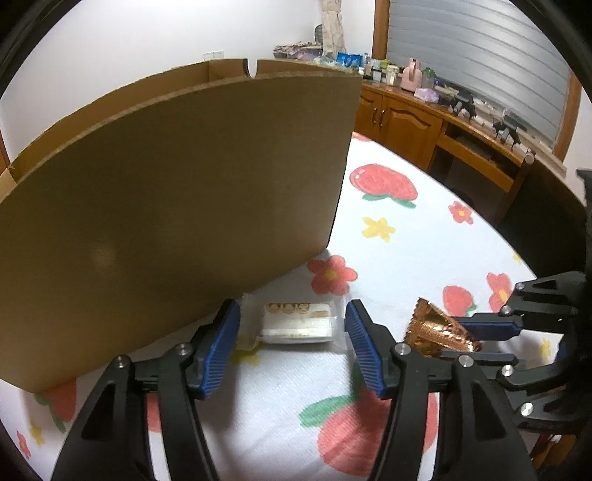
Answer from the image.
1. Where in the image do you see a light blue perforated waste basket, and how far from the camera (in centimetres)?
not in view
2. Give the pixel coordinates of the large cardboard box.
x=178, y=200
3. Find the white snack packet. Give the pixel, then the depth in centimetres.
x=298, y=324, 13 cm
4. Give a pixel on a wooden cabinet, and its distance along the optical axis in centimetres.
x=403, y=118, 99 cm
